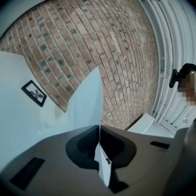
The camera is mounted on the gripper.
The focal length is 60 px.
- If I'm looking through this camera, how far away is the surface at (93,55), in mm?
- 386 mm
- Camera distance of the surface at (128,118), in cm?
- 103.9 cm
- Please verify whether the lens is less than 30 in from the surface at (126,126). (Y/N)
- N
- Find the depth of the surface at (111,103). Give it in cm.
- 67.1 cm
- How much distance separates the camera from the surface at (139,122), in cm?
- 116.7 cm
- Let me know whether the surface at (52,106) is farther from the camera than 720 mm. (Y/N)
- N
